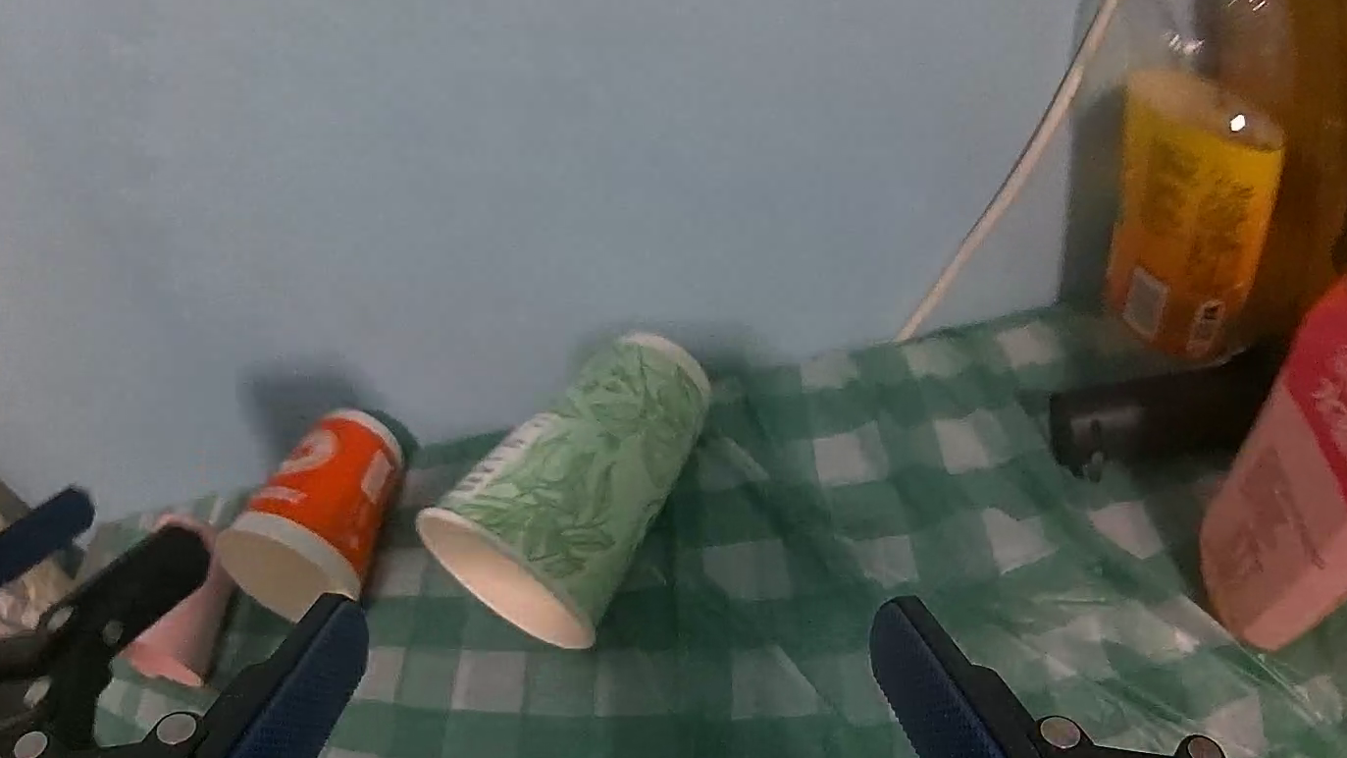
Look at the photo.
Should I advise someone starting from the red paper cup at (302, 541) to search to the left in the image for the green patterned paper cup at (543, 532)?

no

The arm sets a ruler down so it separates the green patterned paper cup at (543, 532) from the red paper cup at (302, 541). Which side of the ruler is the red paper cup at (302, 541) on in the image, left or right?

left

